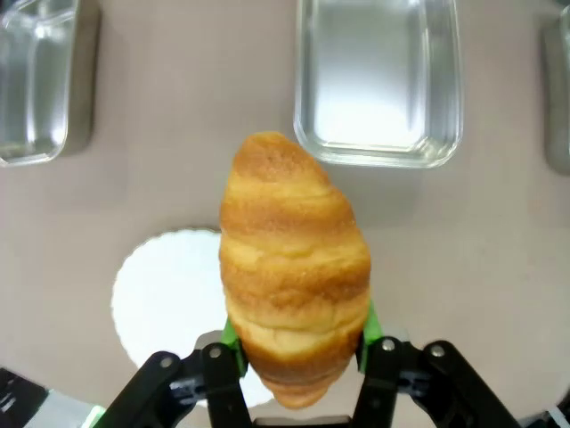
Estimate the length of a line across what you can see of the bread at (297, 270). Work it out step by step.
Real span ≈ 5.1 cm
Edge pixels: (220, 270), (370, 270)
Span in the image = 370 - 220 = 150 px
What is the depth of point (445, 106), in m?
0.23
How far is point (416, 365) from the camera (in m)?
0.10
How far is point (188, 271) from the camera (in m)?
0.30
